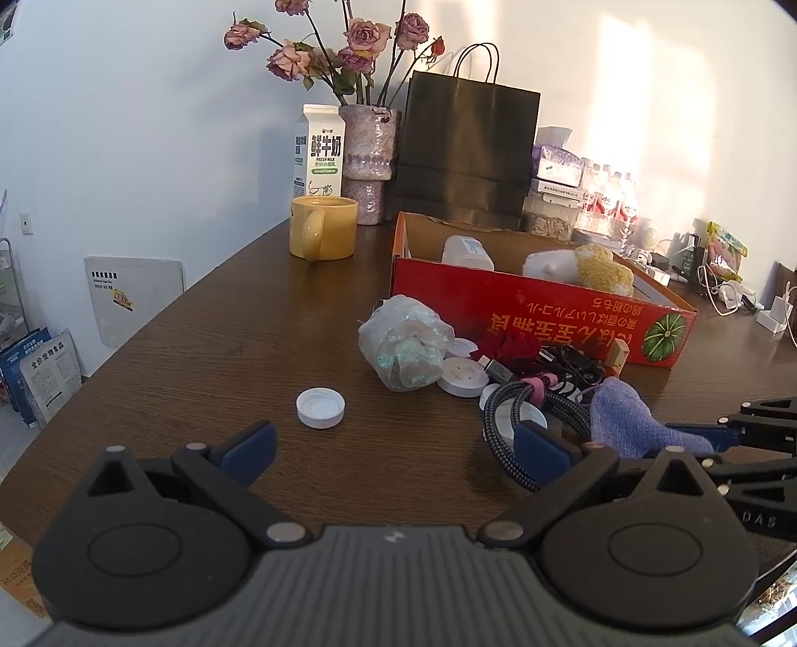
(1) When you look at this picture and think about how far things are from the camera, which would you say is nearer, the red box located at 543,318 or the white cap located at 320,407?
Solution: The white cap.
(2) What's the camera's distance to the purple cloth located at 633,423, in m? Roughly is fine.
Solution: 0.21m.
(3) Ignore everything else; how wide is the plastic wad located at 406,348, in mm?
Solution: 65mm.
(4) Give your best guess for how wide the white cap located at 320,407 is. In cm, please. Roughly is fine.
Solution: 3cm.
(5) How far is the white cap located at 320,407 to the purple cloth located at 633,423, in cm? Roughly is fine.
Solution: 21cm.
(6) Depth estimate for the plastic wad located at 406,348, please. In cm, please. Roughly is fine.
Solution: 24cm.
